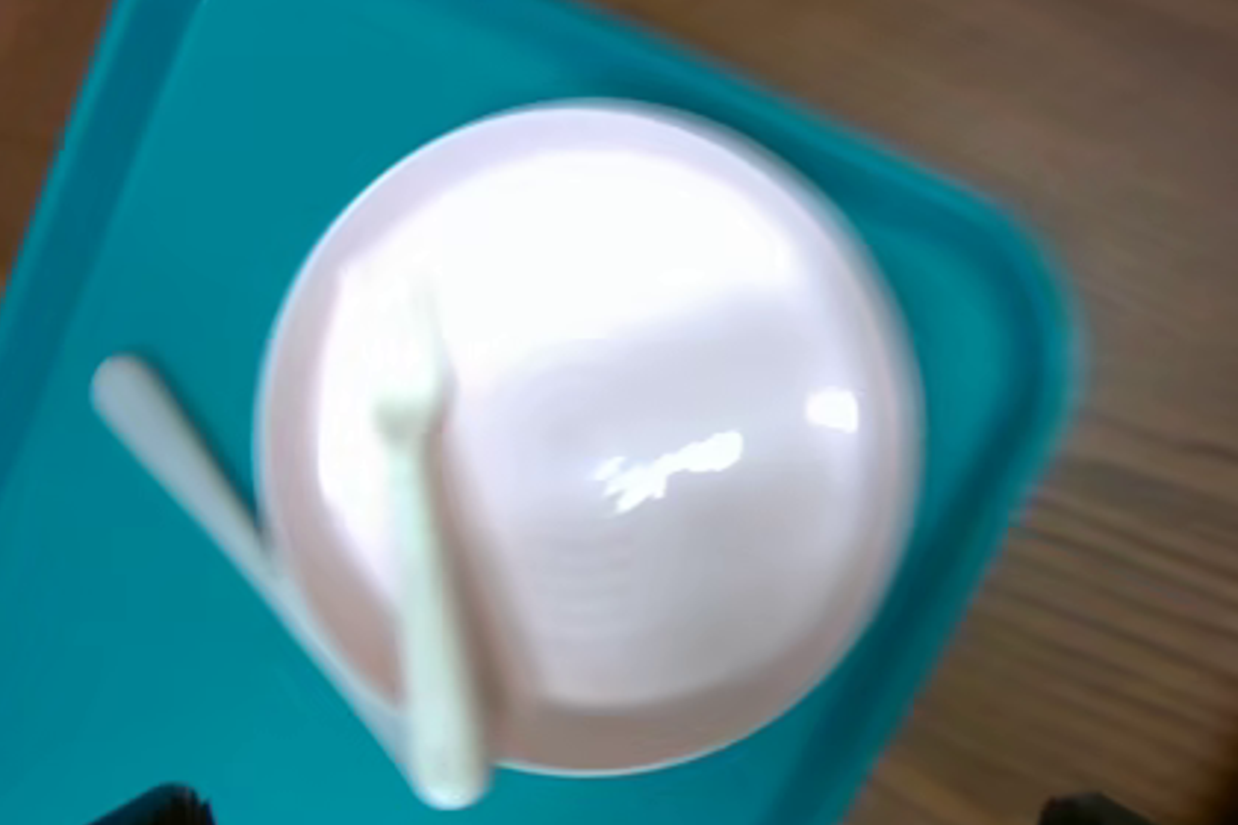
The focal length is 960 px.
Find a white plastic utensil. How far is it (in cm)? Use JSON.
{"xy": [449, 773], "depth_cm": 26.9}
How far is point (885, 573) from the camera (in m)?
0.253
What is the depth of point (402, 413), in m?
0.289
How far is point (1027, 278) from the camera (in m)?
0.248
